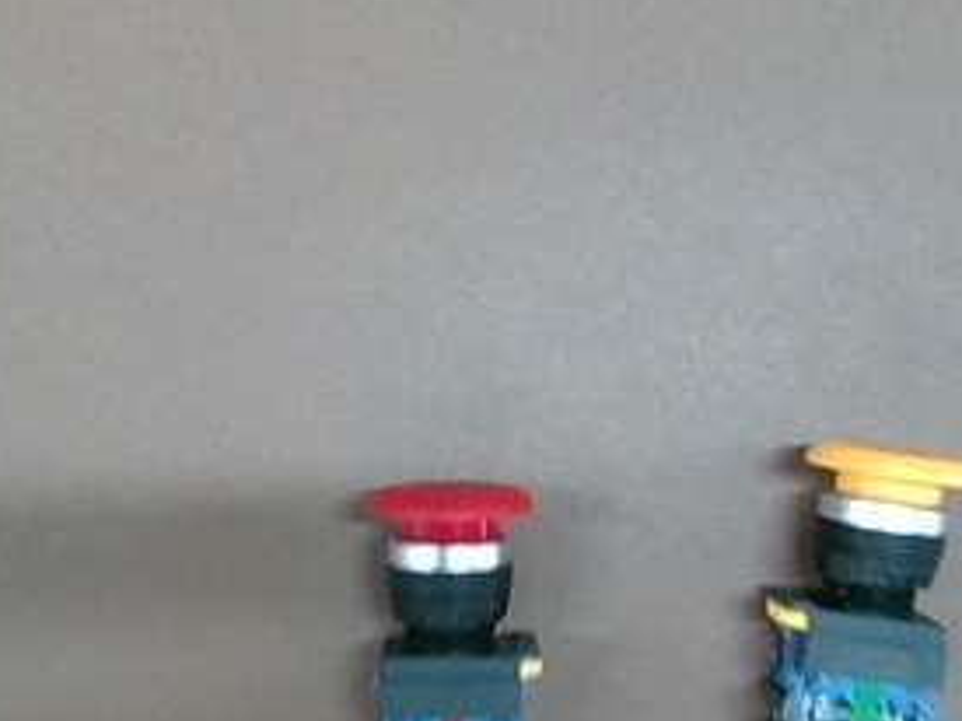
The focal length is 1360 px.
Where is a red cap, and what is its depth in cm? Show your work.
Position in the image: (428, 512)
Endpoints: (372, 512), (529, 512)
Size in pixels = 529 - 372 = 157 px
Physical size ≈ 3.6 cm
Distance = focal length · physical size / size in pixels = 1360 · 3.6 / 157 = 31.2 cm
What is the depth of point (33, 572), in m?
0.34
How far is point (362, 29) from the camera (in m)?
0.33
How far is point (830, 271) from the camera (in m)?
0.33
